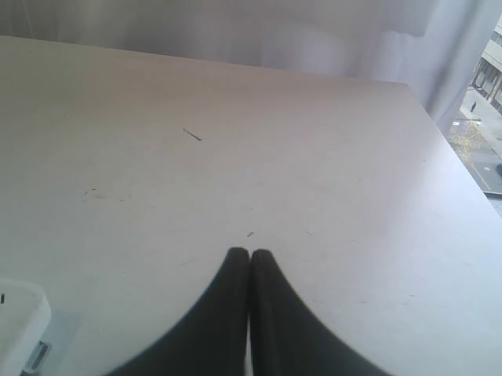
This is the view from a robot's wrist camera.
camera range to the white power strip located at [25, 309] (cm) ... 24.2
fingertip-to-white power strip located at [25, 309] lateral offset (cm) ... left: 13.8
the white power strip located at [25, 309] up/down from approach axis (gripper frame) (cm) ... down: 9.3
